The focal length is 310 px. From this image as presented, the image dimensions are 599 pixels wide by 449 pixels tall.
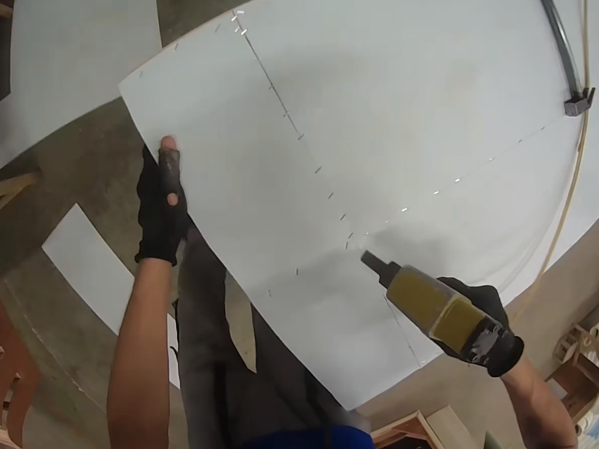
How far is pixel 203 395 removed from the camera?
502mm

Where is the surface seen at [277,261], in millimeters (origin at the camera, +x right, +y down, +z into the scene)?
(-28, 47, 393)

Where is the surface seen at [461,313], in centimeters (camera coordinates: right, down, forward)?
(14.0, 7.8, 23.8)

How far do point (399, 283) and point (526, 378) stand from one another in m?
0.198

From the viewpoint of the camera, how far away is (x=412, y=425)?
1.875 meters

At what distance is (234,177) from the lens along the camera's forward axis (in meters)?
0.353

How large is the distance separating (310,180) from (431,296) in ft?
0.628

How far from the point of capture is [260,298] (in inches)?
15.96

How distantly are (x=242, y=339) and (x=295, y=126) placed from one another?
63.3cm

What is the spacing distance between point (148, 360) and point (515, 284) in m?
0.604

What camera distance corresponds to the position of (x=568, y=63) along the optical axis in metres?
0.365

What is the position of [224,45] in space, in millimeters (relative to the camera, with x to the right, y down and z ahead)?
(-91, -200, 302)

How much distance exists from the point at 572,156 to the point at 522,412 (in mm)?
493

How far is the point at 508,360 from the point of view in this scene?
263 mm

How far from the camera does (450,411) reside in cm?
191.9

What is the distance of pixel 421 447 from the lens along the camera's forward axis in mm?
1829

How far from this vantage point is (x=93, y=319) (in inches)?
48.17
